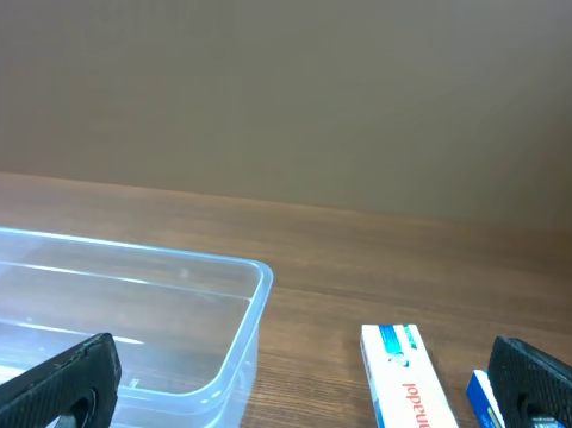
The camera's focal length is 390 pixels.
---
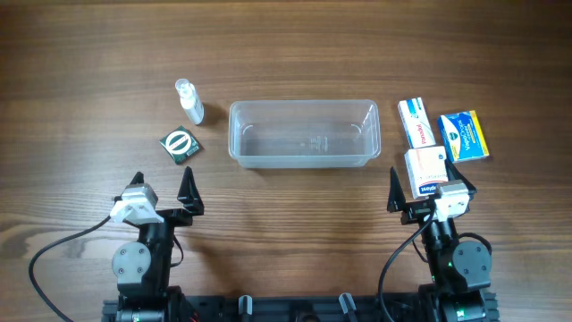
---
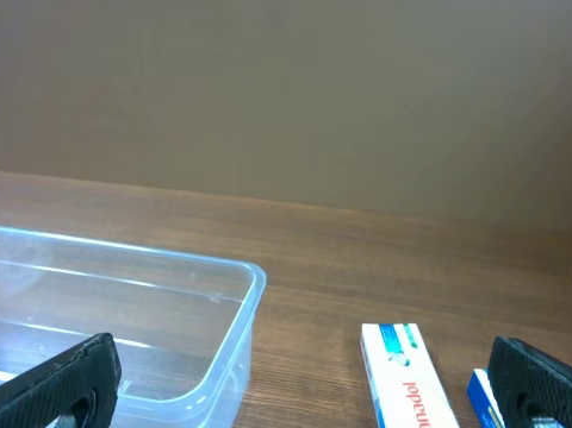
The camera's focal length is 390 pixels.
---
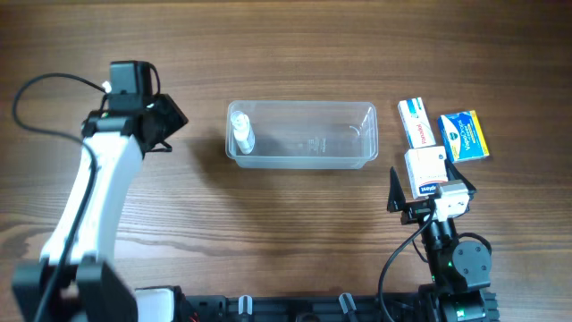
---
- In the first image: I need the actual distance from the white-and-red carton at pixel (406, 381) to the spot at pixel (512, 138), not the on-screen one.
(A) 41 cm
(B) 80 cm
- A
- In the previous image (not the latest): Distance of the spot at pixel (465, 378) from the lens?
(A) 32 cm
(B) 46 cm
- A
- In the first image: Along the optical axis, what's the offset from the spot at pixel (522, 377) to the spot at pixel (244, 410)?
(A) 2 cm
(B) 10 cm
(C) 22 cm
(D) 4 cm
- C
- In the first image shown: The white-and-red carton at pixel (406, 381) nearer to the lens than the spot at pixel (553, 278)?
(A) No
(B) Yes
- B
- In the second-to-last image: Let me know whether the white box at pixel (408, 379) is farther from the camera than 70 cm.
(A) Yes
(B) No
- B
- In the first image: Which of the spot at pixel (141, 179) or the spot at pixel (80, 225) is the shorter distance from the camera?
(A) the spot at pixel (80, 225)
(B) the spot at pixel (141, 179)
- A
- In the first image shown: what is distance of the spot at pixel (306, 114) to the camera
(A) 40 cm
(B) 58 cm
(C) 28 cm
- B
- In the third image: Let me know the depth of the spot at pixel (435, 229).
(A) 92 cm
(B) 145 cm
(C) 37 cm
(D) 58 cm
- D
